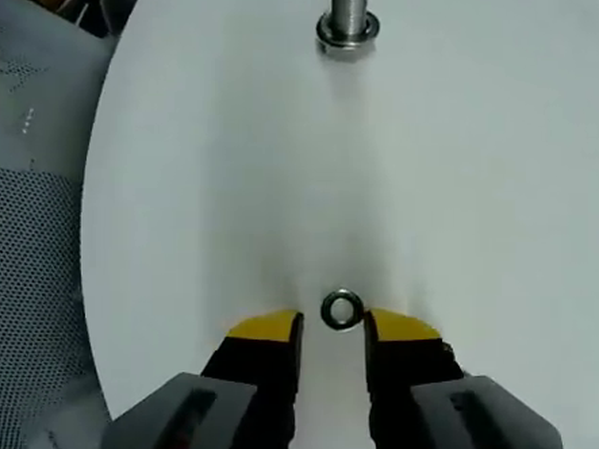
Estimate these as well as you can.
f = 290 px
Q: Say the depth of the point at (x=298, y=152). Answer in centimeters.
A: 14.1 cm
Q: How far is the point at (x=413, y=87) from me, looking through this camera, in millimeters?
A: 139 mm
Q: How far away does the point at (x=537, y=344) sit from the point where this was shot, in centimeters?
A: 11.0 cm
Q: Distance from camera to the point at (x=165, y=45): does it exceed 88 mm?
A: yes
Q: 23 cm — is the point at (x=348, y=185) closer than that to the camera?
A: yes
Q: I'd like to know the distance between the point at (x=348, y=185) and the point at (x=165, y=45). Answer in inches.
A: 6.8 in
